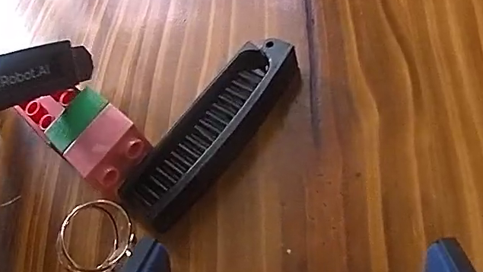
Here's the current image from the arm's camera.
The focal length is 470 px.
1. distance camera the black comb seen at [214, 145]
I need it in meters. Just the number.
0.19
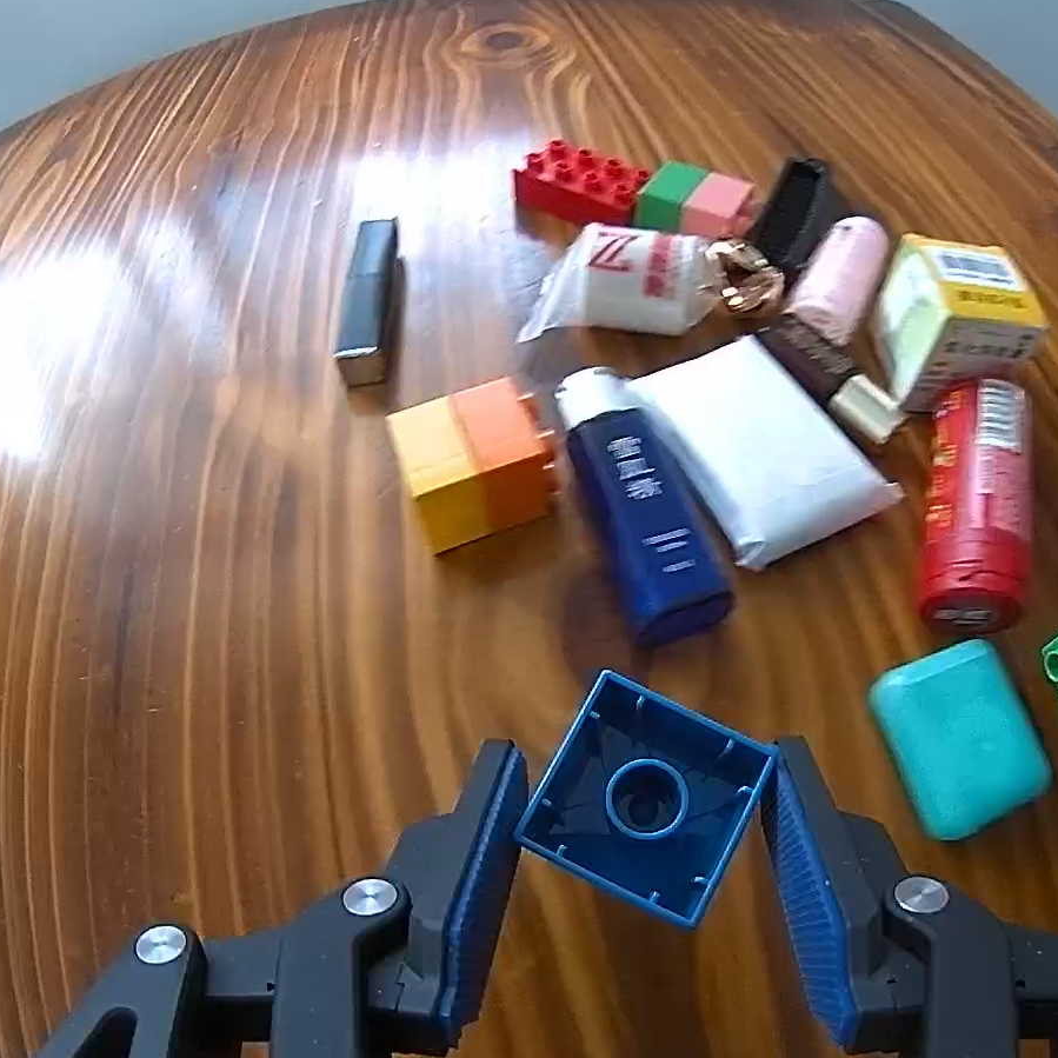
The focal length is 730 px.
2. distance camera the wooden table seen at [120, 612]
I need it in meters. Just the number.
0.19
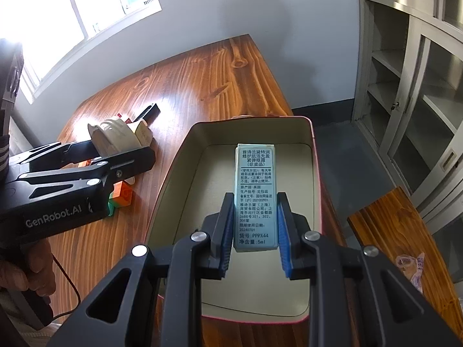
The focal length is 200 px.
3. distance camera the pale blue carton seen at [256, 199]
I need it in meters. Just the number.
0.11
